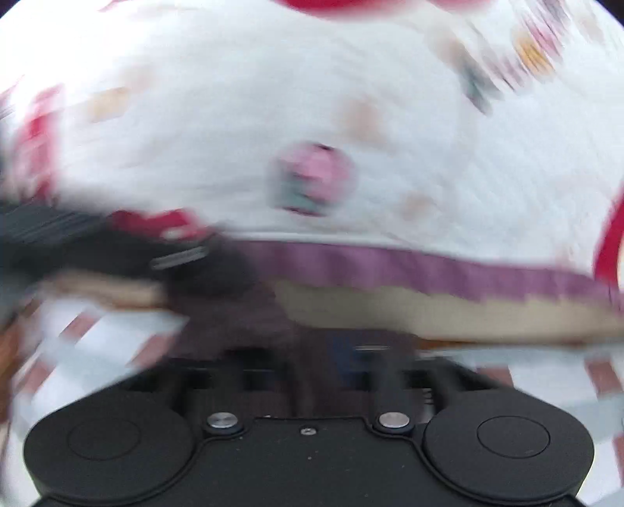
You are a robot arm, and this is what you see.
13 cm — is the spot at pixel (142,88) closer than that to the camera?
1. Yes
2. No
2.
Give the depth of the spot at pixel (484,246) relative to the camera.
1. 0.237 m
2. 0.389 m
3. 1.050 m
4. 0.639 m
1.
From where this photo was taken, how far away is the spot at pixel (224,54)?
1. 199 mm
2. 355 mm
1.
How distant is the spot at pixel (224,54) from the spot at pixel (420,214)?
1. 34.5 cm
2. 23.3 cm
2.
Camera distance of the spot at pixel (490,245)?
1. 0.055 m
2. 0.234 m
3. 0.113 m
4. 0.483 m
2.
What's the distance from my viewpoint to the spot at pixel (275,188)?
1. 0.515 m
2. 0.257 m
2.
